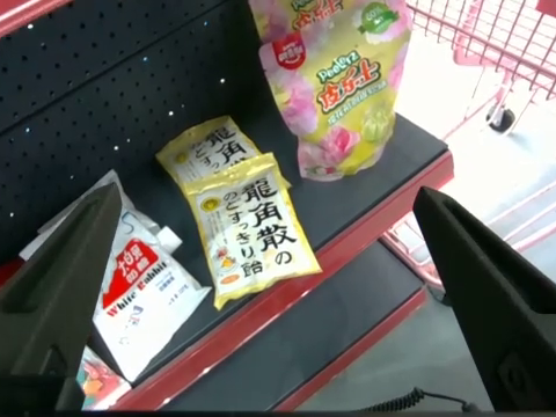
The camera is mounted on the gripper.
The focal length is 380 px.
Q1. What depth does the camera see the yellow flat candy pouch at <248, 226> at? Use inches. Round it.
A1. 19 in

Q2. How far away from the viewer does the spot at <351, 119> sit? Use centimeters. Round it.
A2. 48 cm

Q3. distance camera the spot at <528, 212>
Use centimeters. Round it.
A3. 106 cm

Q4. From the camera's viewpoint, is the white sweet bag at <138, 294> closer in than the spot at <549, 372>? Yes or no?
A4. no

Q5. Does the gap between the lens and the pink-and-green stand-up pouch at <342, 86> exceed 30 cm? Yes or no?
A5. yes

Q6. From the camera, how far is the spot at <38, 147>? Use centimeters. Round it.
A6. 46 cm

